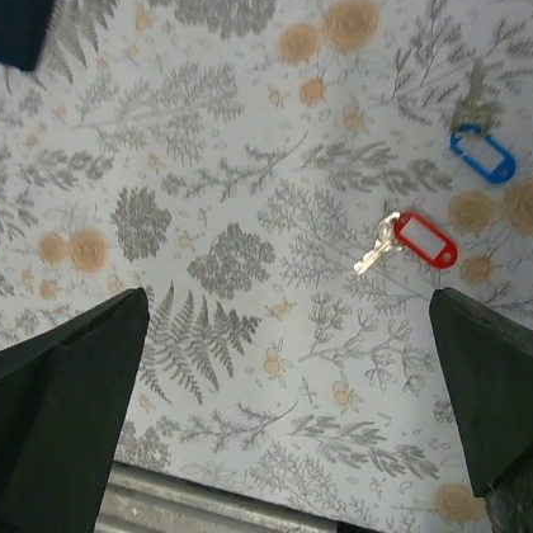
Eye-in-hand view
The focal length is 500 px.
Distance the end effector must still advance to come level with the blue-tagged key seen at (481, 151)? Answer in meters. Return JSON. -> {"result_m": 0.17}
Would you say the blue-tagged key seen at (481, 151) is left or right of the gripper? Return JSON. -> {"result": "right"}
